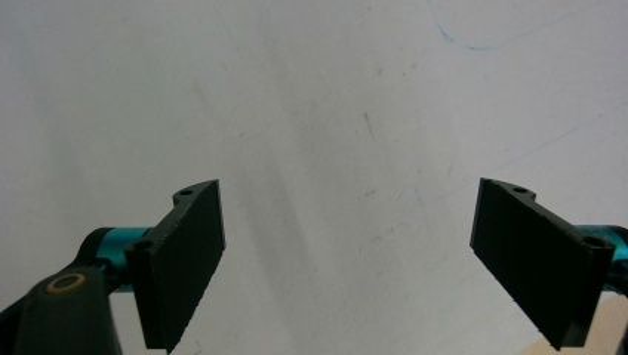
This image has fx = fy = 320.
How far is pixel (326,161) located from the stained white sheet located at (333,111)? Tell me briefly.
distance from pixel (326,161) to the stained white sheet located at (333,111) is roughly 2.9 centimetres
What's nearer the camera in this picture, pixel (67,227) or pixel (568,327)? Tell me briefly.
Out of pixel (67,227) and pixel (568,327), closest to the camera is pixel (568,327).
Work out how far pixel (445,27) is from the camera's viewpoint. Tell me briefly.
The distance from the camera to pixel (445,27) is 19.6 centimetres.
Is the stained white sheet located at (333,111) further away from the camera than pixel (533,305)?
Yep
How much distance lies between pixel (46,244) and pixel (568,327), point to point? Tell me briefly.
A string stretched from pixel (46,244) to pixel (568,327) would measure 20.9 centimetres.
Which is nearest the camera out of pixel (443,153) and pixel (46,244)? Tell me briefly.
Checking pixel (443,153) against pixel (46,244), the one with less depth is pixel (46,244).
